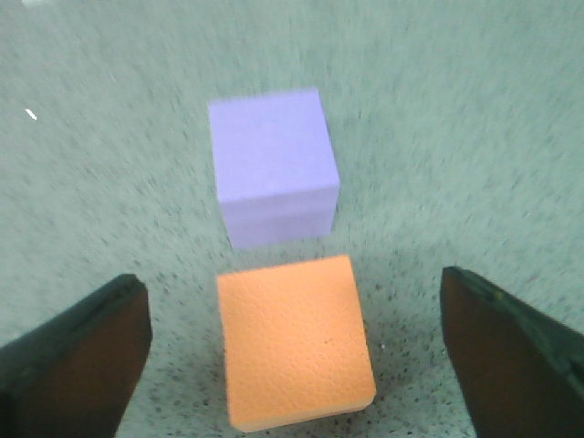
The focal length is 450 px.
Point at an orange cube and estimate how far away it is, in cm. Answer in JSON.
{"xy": [294, 352], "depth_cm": 18.0}
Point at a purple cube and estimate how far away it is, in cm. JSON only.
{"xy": [273, 168], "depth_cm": 22.2}
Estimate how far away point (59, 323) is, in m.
0.079
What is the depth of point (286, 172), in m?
0.221
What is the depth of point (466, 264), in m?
0.262
